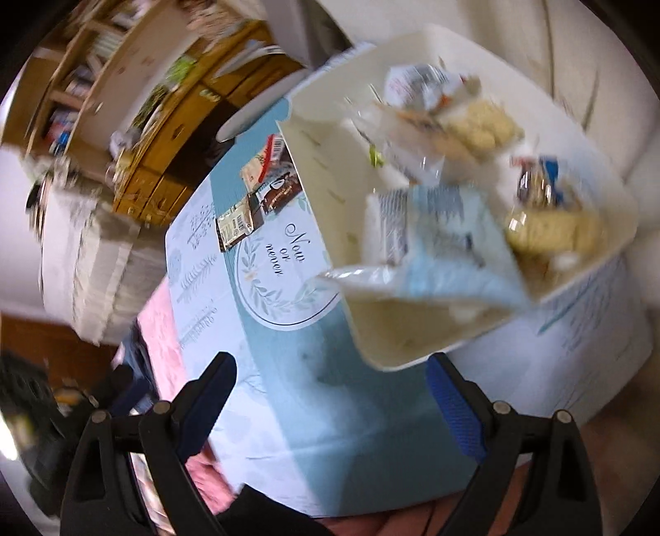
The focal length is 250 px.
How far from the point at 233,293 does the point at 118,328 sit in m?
2.055

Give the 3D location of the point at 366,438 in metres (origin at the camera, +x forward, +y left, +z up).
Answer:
(0.235, -0.038, -0.167)

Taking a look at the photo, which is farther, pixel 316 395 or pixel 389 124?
pixel 316 395

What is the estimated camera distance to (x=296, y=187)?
32.2cm

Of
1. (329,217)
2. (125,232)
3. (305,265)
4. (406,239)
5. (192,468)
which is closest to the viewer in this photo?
(406,239)

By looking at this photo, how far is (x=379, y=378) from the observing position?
9.45 inches

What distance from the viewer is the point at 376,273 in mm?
147

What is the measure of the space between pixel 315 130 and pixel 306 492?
1.633 ft

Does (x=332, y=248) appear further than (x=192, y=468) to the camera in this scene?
No

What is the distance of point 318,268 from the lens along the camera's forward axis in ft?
0.964

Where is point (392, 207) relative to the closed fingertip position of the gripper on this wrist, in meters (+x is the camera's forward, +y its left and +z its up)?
(0.058, -0.047, 0.097)

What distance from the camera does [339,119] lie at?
294mm

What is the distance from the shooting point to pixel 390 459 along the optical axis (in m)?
0.217

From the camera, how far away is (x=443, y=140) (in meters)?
0.167

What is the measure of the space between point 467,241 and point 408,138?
89 millimetres

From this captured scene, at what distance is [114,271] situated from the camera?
3.758 feet

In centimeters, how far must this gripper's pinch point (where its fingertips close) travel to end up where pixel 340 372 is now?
14.6

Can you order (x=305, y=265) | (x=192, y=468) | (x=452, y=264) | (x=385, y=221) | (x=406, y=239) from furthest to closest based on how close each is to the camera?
(x=192, y=468) > (x=305, y=265) > (x=385, y=221) > (x=406, y=239) > (x=452, y=264)

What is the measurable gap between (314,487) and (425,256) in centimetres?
31.7

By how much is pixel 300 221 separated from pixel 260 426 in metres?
0.290

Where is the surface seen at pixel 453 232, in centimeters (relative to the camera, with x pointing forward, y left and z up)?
(15.3, -8.2, 3.5)

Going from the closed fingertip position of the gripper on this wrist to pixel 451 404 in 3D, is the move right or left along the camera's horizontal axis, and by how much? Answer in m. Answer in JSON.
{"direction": "right", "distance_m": 0.045}

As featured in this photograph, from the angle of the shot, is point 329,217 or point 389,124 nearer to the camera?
point 389,124

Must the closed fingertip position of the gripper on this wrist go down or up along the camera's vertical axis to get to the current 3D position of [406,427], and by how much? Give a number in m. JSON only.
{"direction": "down", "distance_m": 0.108}

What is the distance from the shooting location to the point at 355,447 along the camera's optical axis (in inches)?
9.40

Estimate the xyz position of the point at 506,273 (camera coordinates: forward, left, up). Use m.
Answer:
(0.119, -0.100, 0.006)

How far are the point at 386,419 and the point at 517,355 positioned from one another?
0.145 metres
